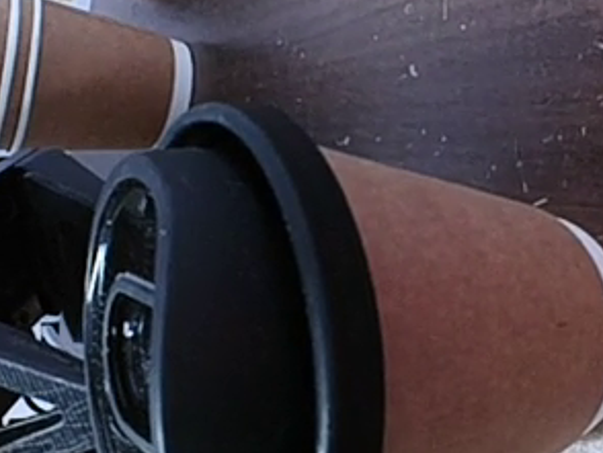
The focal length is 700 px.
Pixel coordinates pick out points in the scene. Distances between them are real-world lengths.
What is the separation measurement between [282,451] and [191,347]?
0.063 feet

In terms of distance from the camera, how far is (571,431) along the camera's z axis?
140mm

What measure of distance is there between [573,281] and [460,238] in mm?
34

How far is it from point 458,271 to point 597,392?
0.182 feet

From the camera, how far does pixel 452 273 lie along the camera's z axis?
111 millimetres

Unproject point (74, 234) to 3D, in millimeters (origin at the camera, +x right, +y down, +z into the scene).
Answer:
(-71, 3, 212)

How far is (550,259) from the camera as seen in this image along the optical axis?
13.3 cm

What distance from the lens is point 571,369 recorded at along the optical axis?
129 millimetres

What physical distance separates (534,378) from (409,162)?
107mm

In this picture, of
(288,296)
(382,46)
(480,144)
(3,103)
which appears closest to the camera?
(288,296)

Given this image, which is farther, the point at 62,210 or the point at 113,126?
the point at 113,126

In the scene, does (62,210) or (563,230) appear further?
(62,210)

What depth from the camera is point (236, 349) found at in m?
0.091

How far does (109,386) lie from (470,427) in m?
0.063

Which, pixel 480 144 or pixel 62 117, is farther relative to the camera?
pixel 62 117

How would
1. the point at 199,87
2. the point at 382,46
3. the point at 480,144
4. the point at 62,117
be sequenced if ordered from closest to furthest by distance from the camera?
1. the point at 480,144
2. the point at 382,46
3. the point at 62,117
4. the point at 199,87

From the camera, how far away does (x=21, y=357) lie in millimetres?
148

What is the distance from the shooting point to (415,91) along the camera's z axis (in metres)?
0.215

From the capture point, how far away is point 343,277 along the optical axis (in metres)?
0.094

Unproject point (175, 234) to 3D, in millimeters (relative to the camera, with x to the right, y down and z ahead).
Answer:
(-17, 1, 94)

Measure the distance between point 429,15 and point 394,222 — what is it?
125 mm

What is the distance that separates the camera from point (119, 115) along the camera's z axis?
0.353 m

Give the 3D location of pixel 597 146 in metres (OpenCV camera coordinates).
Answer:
(0.071, -0.019, 0.156)
